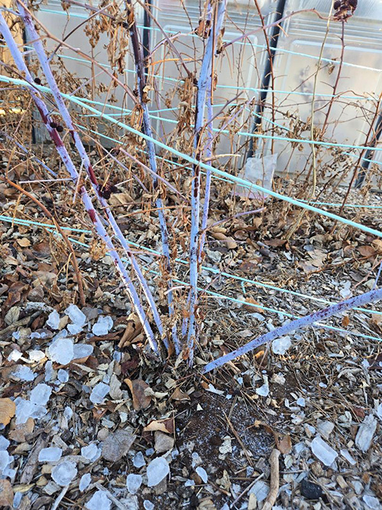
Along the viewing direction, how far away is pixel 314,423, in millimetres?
About 643 mm
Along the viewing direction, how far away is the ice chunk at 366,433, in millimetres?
About 638 mm
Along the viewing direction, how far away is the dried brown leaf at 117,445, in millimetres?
About 604 mm
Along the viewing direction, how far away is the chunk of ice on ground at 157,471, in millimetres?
About 585 mm
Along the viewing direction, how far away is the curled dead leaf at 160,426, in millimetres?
About 620 mm
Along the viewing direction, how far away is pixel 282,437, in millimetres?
About 626 mm
